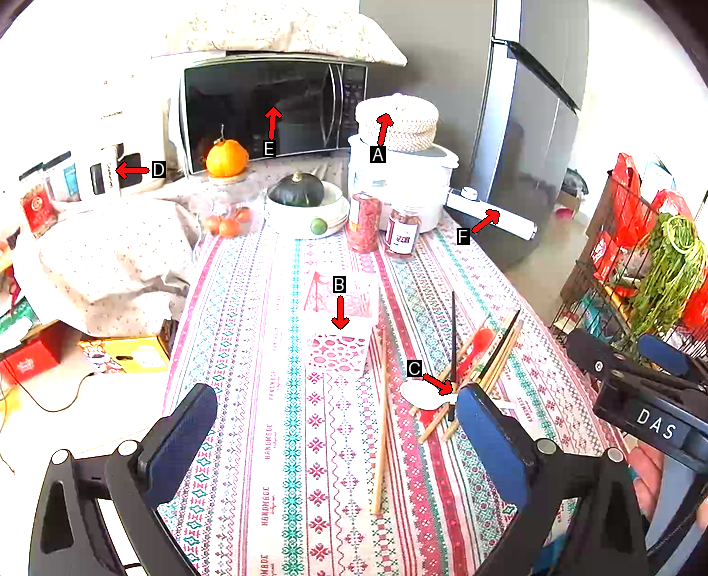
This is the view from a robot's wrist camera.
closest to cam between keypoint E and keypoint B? keypoint B
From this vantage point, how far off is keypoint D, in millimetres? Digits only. 395
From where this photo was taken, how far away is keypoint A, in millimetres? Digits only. 444
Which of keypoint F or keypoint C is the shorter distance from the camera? keypoint C
